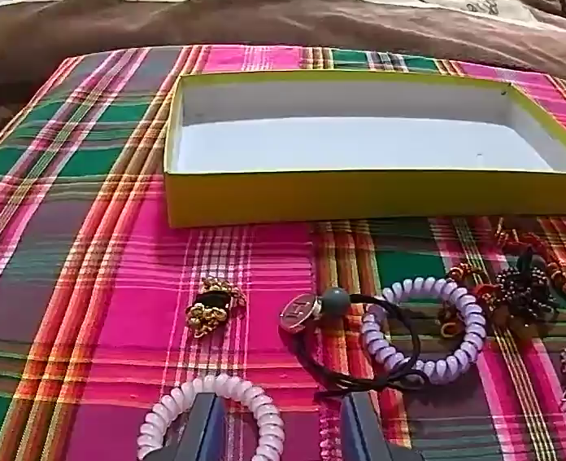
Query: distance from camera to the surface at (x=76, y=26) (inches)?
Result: 30.3 in
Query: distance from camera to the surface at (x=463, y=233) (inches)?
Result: 10.8 in
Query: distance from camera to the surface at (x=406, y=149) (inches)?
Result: 13.5 in
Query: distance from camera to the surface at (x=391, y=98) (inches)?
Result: 15.3 in
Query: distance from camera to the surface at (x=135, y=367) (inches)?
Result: 7.6 in
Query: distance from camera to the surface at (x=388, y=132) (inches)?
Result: 14.3 in
